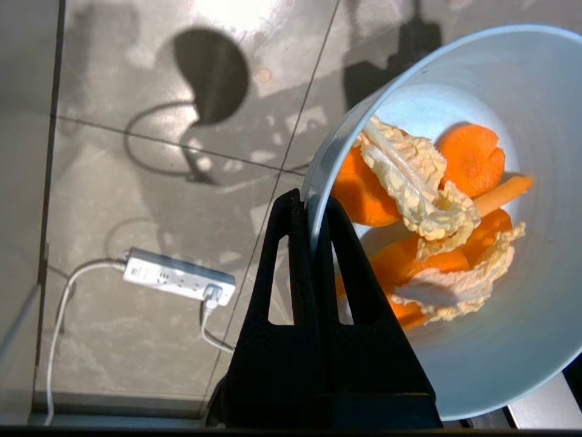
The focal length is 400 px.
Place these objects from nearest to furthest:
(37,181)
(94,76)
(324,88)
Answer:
1. (37,181)
2. (94,76)
3. (324,88)

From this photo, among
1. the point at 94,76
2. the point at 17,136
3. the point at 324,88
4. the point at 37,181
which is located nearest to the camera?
the point at 17,136

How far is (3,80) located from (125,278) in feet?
1.44

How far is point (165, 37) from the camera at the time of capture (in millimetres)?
573

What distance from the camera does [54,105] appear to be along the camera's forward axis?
57.8 cm

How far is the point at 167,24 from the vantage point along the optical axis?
566mm

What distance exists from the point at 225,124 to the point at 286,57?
0.14 metres

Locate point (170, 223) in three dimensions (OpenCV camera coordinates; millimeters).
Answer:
(-222, 10, 710)

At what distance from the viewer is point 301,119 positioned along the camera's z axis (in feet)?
2.23

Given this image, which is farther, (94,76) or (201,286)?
(201,286)

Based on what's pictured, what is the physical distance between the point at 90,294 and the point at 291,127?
499mm

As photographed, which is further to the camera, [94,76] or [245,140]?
[245,140]

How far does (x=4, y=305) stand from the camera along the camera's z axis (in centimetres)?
45.0

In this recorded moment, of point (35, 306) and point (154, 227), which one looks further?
point (154, 227)

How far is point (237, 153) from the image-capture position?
0.68m

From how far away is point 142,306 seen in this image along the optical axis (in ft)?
2.55

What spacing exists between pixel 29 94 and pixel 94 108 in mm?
196

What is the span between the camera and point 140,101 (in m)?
0.60

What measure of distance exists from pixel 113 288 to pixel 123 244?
10.2 cm

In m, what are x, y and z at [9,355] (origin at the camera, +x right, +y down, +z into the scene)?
(-0.374, 0.182, 0.495)

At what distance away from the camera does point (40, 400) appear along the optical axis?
0.83m

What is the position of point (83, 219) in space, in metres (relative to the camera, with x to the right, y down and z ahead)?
(-0.363, 0.002, 0.667)

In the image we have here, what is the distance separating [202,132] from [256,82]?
12.0 centimetres
